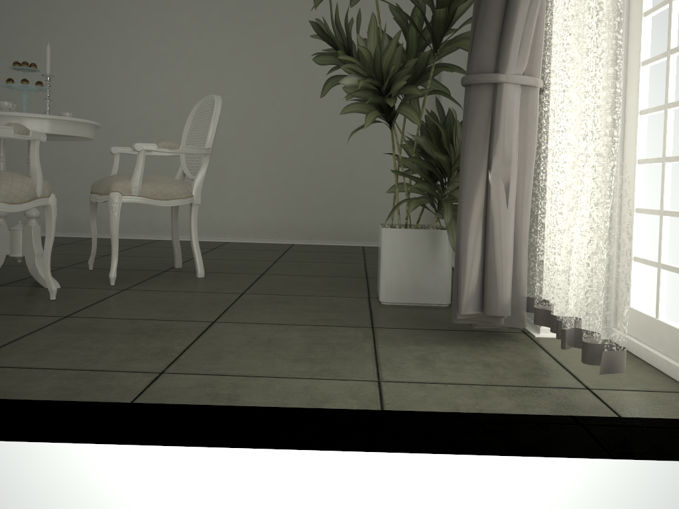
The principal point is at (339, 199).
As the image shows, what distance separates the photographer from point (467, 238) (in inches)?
79.2

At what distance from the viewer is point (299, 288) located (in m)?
3.04

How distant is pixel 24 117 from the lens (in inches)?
104

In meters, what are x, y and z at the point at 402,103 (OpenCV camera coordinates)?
(0.28, -0.42, 2.58)

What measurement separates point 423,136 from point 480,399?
4.56 feet

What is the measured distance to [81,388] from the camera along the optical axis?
1528 mm

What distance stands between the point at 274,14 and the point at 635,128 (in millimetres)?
3800

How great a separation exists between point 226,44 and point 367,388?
423 cm

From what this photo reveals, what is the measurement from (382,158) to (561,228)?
11.4ft

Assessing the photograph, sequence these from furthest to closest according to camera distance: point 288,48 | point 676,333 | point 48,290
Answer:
point 288,48, point 48,290, point 676,333

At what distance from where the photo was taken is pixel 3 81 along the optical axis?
208 inches

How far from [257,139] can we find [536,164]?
3.45 meters

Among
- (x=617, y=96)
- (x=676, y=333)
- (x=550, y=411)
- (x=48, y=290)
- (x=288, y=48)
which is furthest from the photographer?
(x=288, y=48)

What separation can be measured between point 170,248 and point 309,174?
53.9 inches

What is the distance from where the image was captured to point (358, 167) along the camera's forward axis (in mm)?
5209

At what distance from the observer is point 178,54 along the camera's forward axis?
523 centimetres

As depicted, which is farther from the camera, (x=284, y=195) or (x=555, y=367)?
(x=284, y=195)

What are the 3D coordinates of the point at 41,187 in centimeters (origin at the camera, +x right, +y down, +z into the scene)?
(-125, -5, 246)

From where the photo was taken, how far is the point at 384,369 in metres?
1.75

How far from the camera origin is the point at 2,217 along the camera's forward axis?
9.51 ft

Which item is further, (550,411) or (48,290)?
(48,290)

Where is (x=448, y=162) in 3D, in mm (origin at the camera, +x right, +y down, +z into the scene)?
(481, -161, 2582)

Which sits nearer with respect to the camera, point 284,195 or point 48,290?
point 48,290
